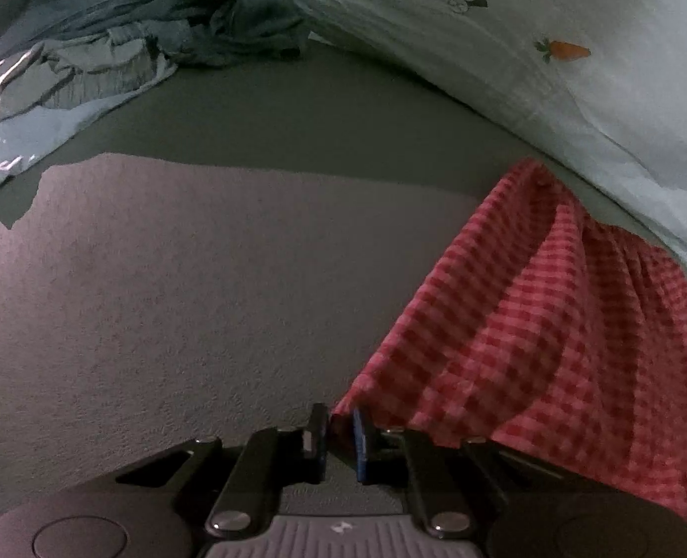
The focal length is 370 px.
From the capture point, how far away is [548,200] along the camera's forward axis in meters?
0.34

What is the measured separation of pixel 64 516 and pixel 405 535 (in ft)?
0.21

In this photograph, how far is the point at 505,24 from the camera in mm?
369

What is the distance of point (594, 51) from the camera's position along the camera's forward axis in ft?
1.11

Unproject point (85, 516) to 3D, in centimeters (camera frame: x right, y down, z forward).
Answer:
(-5.0, 4.3, 4.6)

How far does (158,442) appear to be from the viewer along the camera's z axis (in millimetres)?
161

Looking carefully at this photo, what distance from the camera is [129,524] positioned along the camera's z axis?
4.7 centimetres

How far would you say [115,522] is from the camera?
47 millimetres

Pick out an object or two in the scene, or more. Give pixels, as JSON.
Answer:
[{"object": "bed", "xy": [202, 282]}, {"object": "red checked cloth", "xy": [565, 332]}, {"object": "white duvet", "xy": [540, 103]}]

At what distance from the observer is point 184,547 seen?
1.78 inches

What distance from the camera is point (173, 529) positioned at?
0.05 meters

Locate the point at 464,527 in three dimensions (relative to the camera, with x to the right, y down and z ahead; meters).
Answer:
(0.022, 0.043, 0.052)
